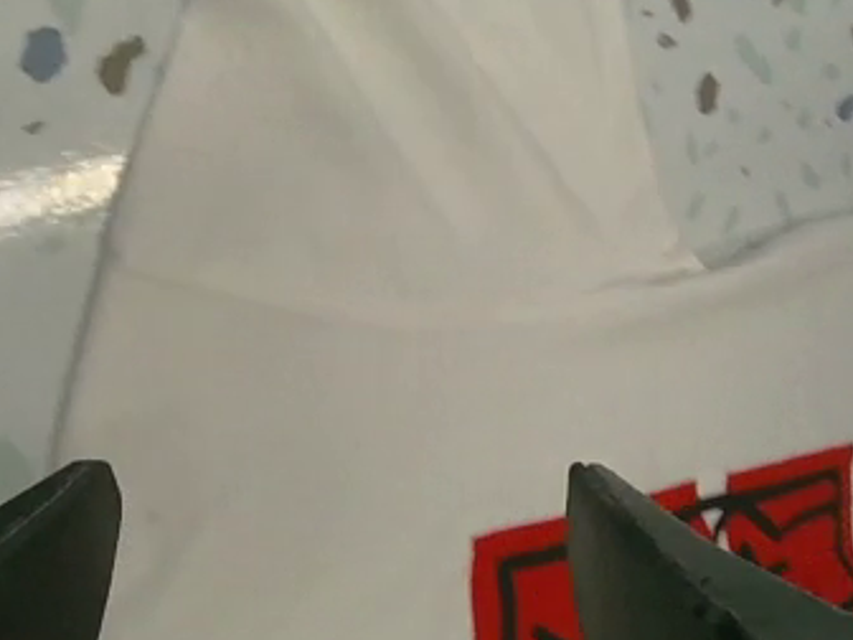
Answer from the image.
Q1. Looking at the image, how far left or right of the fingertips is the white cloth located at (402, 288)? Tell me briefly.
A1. Estimate: 0.5 inches right.

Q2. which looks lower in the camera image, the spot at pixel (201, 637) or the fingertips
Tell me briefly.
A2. The spot at pixel (201, 637) is lower in the camera image.

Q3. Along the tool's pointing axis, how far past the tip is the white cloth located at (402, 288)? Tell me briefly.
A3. I'd say 6.1 inches.

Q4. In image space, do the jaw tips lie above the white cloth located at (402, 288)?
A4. No.

